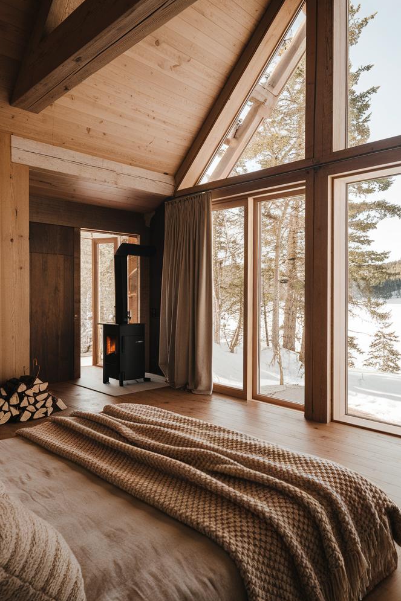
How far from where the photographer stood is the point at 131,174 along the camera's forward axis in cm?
522

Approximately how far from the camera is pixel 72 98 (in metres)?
4.22

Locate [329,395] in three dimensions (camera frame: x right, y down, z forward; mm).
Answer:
(1198, 878, 3936)

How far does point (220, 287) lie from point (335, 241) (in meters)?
1.70

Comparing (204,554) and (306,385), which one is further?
(306,385)

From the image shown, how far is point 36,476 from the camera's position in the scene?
1.60 m

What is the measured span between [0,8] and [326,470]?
4.07 meters

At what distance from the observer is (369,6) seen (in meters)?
3.76

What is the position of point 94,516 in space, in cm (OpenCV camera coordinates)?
(-32, 66, 133)

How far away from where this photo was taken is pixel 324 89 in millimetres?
3882

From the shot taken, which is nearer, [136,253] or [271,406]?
[271,406]

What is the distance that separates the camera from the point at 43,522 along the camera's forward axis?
1.06m

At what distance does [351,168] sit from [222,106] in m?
1.96

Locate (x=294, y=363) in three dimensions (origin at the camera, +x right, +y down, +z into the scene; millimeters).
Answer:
(987, 659, 4424)

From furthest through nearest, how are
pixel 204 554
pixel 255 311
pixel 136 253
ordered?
pixel 136 253 → pixel 255 311 → pixel 204 554

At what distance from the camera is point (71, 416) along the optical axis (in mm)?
2259

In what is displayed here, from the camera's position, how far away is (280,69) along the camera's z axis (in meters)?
4.61

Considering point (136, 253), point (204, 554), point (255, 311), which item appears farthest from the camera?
point (136, 253)

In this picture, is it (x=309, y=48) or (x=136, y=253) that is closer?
(x=309, y=48)

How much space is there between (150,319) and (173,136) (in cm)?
267

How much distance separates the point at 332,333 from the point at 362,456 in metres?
1.20

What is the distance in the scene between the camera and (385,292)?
378cm

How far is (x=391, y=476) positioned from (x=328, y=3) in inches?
162
